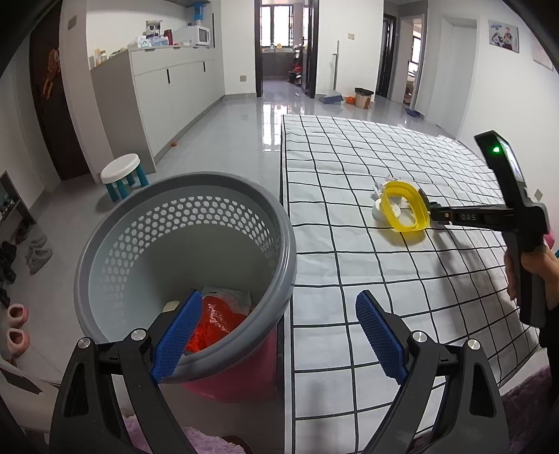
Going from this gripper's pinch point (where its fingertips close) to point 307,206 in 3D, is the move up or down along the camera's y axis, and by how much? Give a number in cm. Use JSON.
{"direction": "up", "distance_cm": 6.9}

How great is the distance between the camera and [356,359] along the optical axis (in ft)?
0.466

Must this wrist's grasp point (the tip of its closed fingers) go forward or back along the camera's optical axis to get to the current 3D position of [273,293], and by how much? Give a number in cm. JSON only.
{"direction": "forward", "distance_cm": 3.1}

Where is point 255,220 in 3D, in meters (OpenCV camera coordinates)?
(-0.032, -0.018, 0.279)

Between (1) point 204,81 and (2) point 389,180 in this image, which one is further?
(1) point 204,81

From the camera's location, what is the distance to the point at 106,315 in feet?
0.570

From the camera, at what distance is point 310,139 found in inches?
16.22

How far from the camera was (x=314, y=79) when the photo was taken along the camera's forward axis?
2378 mm

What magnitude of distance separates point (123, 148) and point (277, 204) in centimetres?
138.4

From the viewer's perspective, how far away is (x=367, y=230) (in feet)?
0.786

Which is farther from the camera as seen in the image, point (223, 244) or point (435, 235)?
point (223, 244)

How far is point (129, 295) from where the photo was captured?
0.831ft

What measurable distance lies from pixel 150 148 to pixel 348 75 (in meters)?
2.672

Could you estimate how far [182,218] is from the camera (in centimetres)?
31.8

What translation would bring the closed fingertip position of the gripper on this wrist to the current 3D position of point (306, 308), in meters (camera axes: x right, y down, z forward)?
(0.023, 0.029, 0.045)

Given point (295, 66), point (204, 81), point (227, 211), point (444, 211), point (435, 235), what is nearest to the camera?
point (444, 211)

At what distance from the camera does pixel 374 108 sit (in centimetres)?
252.4

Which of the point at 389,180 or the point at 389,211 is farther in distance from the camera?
the point at 389,180

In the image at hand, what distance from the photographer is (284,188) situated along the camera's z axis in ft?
0.931

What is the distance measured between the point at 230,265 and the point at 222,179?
168mm

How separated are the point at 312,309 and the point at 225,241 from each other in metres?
0.210

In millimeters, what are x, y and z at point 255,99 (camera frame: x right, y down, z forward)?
(-335, -1843, 2500)

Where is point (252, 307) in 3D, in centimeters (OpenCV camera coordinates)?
(-5.4, 14.2, 39.7)

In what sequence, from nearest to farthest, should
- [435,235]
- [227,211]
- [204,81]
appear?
[435,235] < [227,211] < [204,81]

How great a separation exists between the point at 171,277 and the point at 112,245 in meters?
0.138

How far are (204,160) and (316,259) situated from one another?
1.281 m

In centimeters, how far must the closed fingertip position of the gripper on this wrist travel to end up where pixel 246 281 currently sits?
28.6
